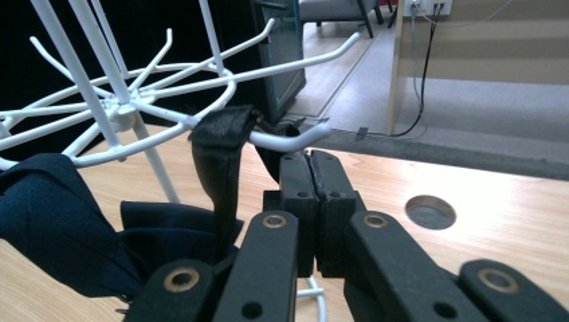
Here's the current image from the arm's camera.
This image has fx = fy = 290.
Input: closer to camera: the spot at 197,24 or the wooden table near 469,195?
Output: The wooden table near 469,195
